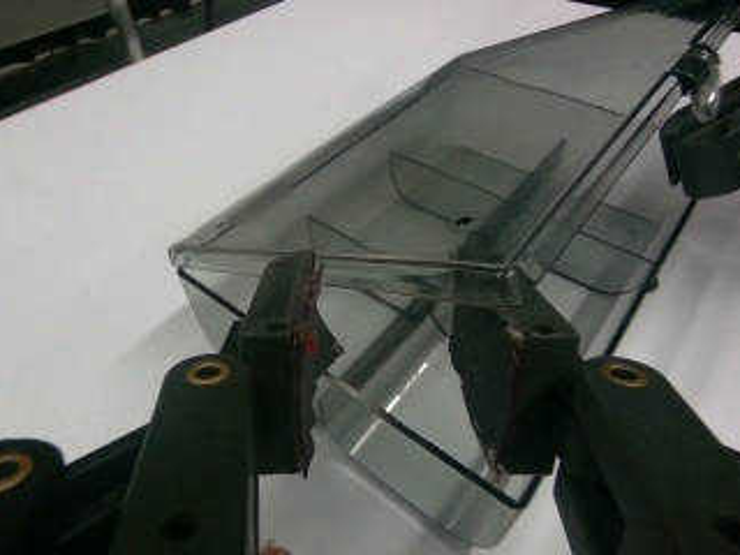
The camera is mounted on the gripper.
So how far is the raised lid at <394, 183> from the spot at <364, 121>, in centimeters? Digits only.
3.9
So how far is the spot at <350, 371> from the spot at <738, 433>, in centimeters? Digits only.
13.2
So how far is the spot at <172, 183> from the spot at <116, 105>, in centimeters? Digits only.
11.3
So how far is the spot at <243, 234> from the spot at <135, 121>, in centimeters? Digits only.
19.8
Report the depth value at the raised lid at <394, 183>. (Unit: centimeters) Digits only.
25.0
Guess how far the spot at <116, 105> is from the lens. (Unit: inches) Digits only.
13.1
